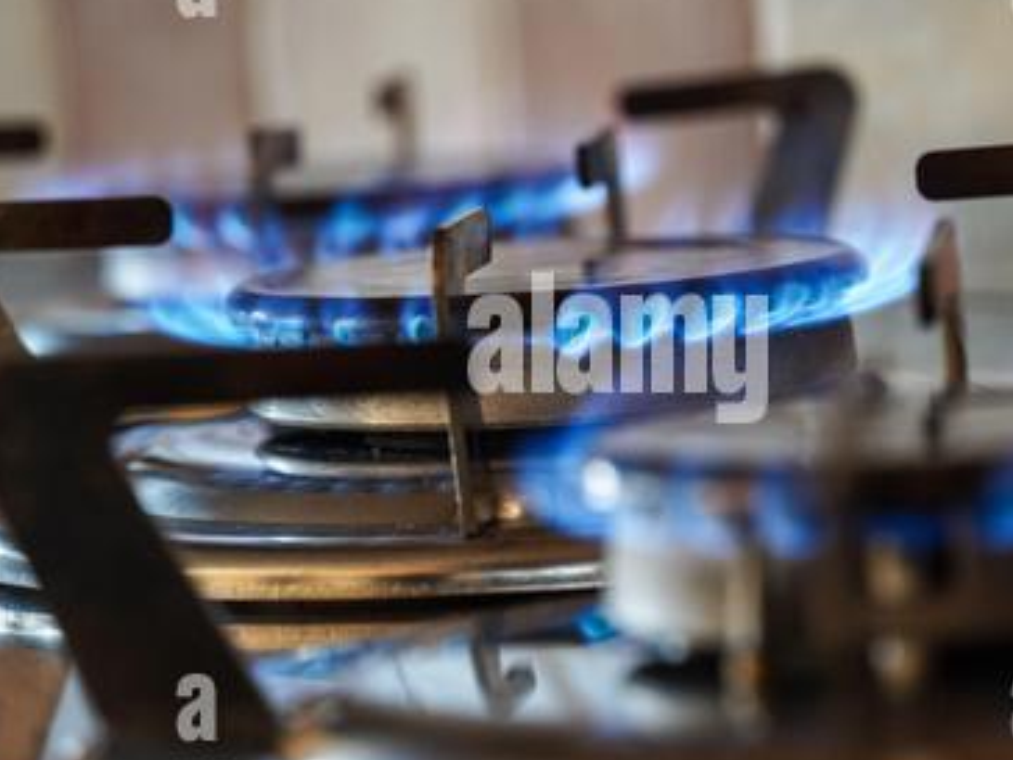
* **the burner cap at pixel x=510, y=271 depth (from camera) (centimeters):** 39.0
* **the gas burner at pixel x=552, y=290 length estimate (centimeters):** 7.2
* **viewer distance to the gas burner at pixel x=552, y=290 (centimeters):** 35.9
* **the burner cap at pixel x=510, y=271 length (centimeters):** 7.5
